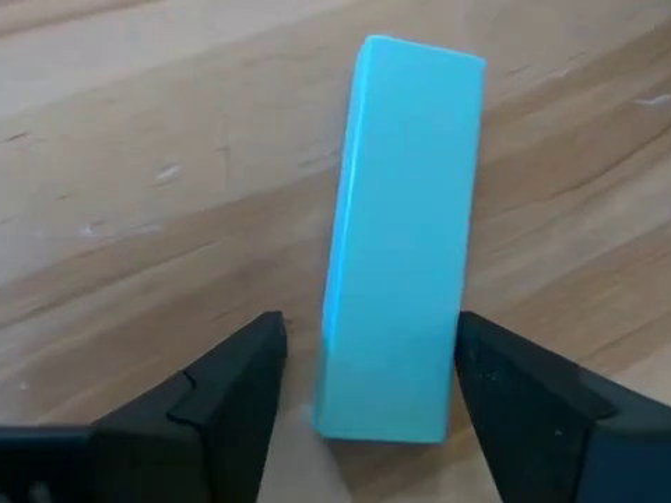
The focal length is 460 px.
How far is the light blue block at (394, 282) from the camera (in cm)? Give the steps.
Actual span ≈ 8.7 cm
Opposite edges: (377, 439), (422, 45)
Span in pixels = sqrt((422 - 377)^2 + (439 - 45)^2) = 397 px
Depth = focal length * actual span / span in pixels = 460 * 8.7 / 397 = 10.1 cm
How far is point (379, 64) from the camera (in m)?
0.100
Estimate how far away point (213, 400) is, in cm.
6.5
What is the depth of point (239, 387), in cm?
7.3
